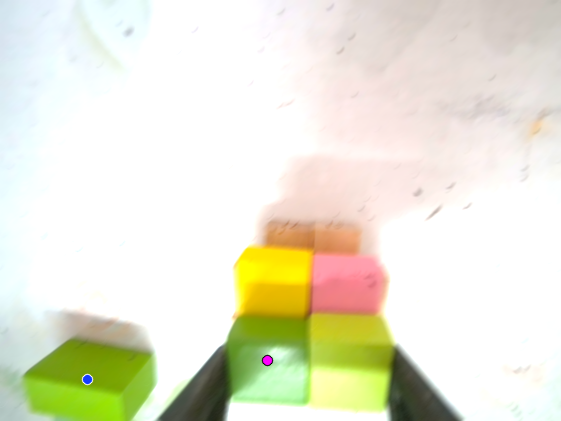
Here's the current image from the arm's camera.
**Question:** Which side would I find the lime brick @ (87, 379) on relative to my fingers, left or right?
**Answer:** Left.

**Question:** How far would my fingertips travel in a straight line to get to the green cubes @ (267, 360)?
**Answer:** 0.6 in.

